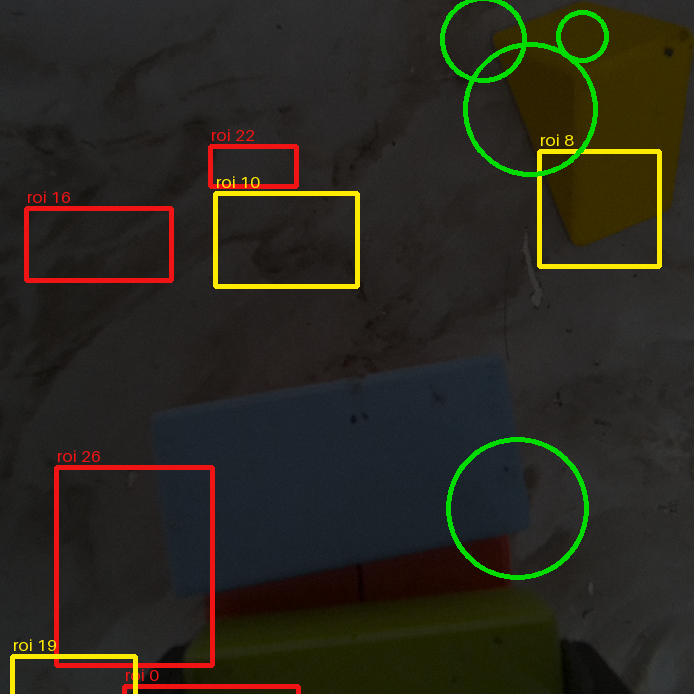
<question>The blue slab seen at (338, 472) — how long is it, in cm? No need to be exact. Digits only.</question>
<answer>6</answer>
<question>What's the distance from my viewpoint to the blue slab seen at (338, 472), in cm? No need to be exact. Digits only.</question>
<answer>9</answer>
